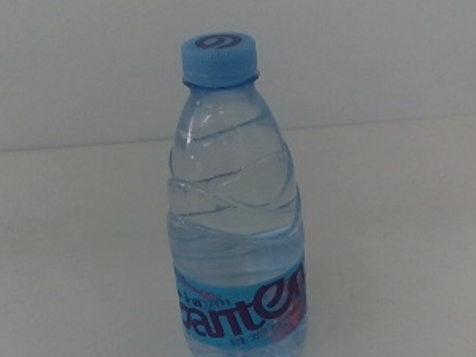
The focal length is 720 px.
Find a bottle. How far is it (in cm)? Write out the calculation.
Pixel: (234, 192)
Opposite edges: (169, 212), (298, 198)
Size in pixels = sqrt((298 - 169)^2 + (212 - 198)^2) = 130 px
Actual size ≈ 6.1 cm
Depth = focal length * actual size / size in pixels = 720 * 6.1 / 130 = 33.8 cm
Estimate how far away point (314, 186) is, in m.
0.543
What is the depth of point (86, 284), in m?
0.448
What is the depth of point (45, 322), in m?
0.418
